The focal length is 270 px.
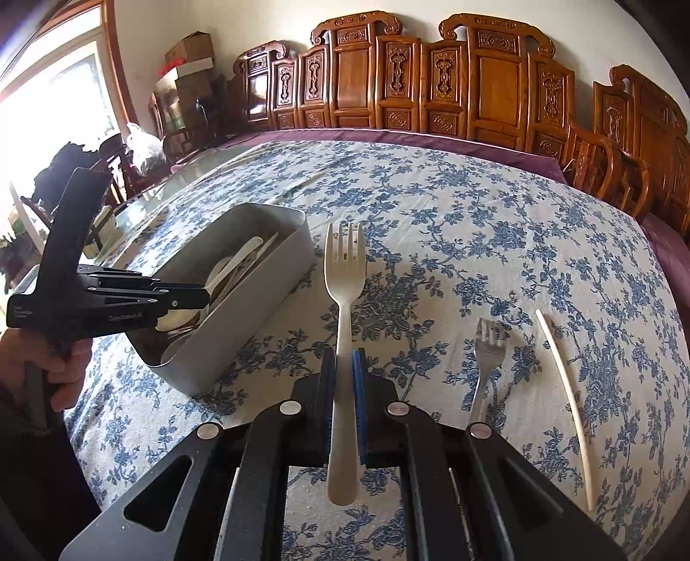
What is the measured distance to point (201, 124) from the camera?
136.7 centimetres

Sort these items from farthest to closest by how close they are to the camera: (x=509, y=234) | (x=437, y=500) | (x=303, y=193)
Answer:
(x=303, y=193)
(x=509, y=234)
(x=437, y=500)

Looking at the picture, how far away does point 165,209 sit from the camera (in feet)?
1.573

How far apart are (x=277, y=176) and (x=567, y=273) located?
52.3cm

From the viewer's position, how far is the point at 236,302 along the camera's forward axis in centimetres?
19.9

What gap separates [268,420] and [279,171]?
542mm

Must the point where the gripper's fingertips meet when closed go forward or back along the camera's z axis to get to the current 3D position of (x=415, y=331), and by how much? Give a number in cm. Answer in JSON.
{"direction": "forward", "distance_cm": 8.5}

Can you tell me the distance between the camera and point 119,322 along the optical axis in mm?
118

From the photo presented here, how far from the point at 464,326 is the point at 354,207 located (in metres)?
0.228

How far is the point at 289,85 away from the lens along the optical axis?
1194mm

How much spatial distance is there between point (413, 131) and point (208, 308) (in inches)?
46.98

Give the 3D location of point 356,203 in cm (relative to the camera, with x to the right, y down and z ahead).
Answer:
(1.9, -12.5, 36.7)

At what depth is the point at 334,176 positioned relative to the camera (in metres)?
0.449

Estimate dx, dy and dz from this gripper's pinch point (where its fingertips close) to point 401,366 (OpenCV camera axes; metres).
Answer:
(0.043, 0.021, 0.065)

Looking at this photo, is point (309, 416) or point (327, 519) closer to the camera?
point (309, 416)

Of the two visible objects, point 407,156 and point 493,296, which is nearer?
point 493,296

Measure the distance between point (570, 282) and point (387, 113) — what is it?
3.854ft

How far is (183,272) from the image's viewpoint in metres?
0.262

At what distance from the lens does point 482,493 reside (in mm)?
45

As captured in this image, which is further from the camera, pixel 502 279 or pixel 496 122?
pixel 496 122

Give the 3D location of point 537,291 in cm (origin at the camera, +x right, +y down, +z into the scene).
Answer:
(20.0, 0.0, 22.1)

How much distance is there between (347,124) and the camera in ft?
3.852

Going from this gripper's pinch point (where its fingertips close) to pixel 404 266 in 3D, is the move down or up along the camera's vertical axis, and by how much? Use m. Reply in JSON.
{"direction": "up", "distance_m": 0.063}

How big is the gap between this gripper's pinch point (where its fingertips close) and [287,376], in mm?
90

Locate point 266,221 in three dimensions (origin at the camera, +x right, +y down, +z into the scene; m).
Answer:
(-0.094, -0.085, 0.307)

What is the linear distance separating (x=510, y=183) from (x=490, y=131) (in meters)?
0.741

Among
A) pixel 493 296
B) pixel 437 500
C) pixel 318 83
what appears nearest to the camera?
pixel 437 500
